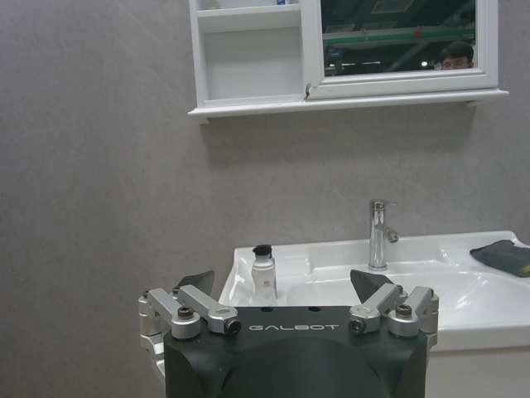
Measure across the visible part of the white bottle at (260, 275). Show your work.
True size: about 4.1 cm
Edge pixels: (252, 276), (275, 275)
Apparent size = sqrt((275 - 252)^2 + (276 - 275)^2) = 23 px
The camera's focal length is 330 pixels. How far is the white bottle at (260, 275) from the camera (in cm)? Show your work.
Distance = focal length * true size / apparent size = 330 * 4.1 / 23 = 58.8 cm
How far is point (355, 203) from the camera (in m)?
0.93
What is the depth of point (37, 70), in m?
0.90
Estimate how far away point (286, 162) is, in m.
0.92
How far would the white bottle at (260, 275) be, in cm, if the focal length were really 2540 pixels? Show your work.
Distance = focal length * true size / apparent size = 2540 * 4.1 / 23 = 452.8 cm
